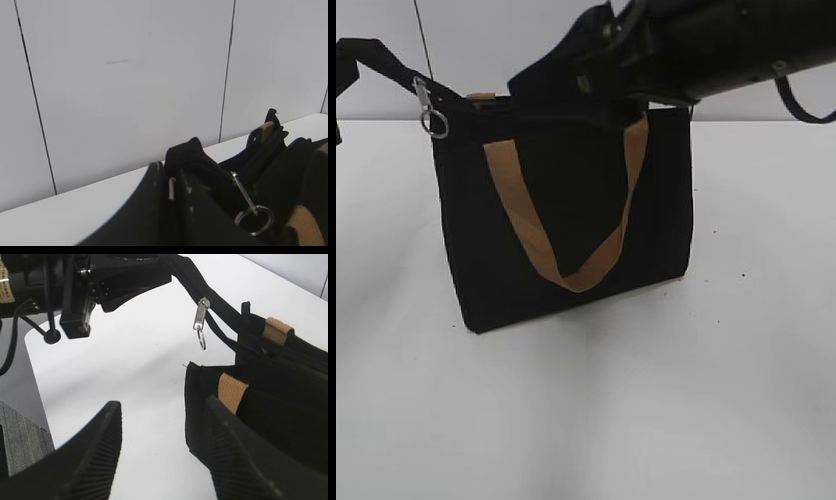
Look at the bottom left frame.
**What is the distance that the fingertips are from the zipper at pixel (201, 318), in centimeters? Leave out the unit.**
14.5

